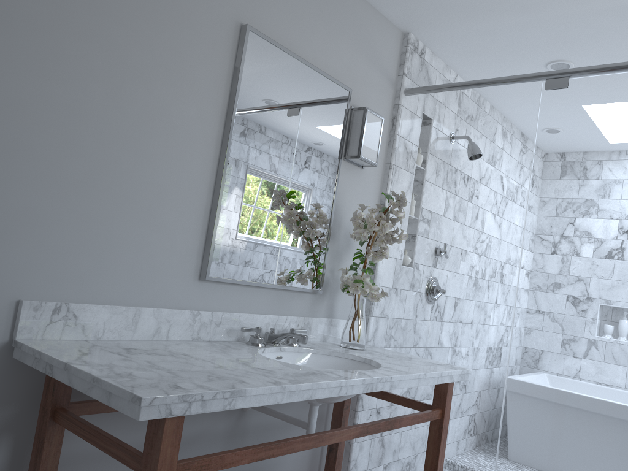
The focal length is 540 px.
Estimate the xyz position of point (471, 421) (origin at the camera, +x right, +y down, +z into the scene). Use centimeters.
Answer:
(159, 187, 547)

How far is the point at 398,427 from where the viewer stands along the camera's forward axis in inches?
78.8

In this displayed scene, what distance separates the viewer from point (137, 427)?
183cm

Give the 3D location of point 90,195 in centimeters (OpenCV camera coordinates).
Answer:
(-68, -12, 165)

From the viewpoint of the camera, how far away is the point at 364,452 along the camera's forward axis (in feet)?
16.6

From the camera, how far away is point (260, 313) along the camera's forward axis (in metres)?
2.25

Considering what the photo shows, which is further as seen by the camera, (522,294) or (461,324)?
(522,294)

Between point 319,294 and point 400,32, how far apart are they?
4.89 ft

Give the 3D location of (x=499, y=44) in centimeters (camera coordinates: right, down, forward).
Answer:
(100, -102, 292)

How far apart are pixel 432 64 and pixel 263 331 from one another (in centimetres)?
187

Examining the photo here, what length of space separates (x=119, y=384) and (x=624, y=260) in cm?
620

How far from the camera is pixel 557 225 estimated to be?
22.0ft

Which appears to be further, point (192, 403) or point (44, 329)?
point (44, 329)

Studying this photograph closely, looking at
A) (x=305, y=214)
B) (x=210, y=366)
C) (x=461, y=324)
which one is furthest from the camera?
(x=461, y=324)

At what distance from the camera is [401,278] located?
572cm

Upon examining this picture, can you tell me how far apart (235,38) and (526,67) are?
1.89 meters

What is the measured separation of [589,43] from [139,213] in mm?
2384

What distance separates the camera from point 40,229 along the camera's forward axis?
5.07 ft

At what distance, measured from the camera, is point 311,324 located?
2481mm

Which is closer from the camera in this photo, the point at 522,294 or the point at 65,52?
the point at 65,52

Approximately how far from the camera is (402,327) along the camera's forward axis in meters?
5.46

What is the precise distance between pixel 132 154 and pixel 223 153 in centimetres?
37

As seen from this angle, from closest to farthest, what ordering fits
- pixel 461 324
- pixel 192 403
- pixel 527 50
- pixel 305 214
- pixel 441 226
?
pixel 192 403
pixel 305 214
pixel 527 50
pixel 461 324
pixel 441 226
